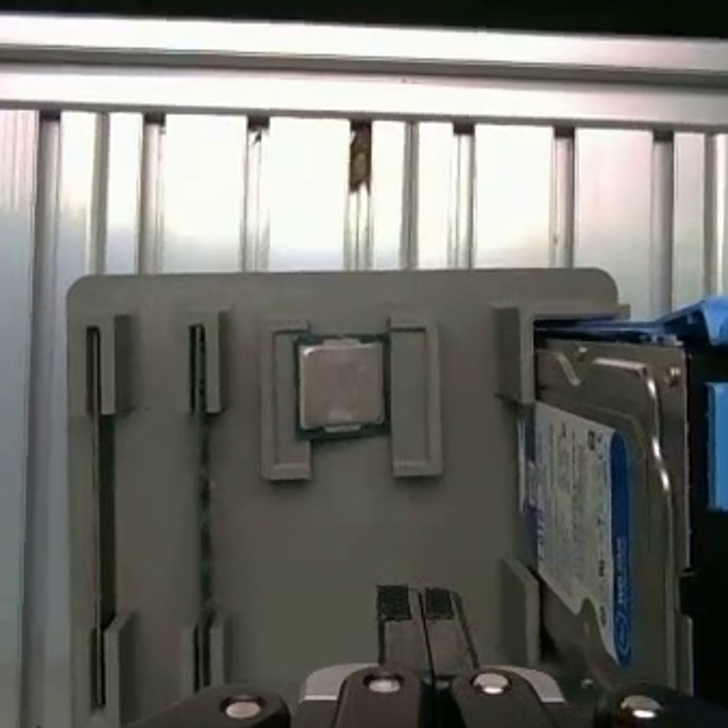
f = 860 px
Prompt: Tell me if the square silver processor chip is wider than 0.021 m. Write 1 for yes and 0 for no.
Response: 1

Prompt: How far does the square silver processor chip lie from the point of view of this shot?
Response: Approximately 0.312 m.

